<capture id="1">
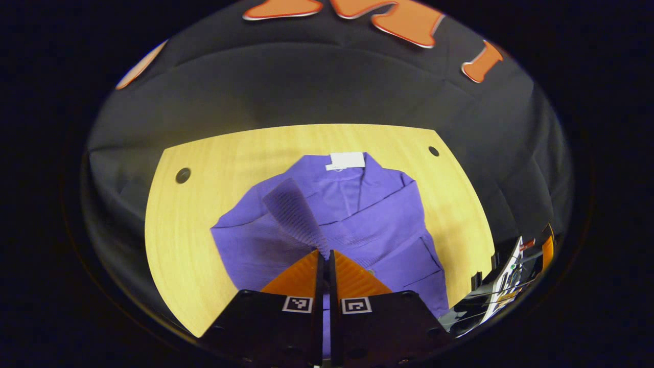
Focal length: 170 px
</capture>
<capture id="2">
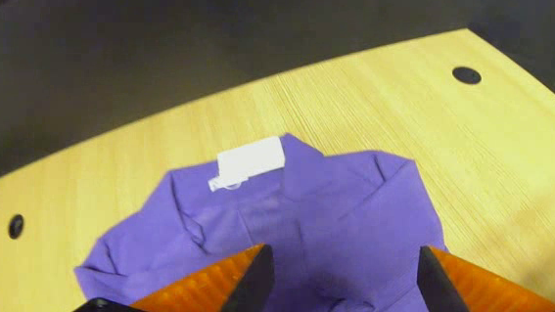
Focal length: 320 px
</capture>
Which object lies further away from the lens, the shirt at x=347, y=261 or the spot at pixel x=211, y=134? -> spot at pixel x=211, y=134
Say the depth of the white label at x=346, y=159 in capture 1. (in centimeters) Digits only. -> 41.8
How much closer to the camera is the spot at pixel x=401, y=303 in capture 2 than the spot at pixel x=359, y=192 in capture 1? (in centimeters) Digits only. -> 12.9
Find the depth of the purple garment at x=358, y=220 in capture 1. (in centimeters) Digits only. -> 33.8
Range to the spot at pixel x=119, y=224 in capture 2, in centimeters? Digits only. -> 37.6
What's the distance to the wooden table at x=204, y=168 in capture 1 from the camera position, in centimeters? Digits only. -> 35.7
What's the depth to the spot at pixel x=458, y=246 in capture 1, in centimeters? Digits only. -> 34.0
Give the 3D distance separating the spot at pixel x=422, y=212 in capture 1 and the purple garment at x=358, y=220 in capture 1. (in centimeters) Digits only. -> 17.8
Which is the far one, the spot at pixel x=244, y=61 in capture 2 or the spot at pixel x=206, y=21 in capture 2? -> spot at pixel x=244, y=61 in capture 2
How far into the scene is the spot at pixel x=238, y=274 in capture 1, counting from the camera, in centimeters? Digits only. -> 23.9
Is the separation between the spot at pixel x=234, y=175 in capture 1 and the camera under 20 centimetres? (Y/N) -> N
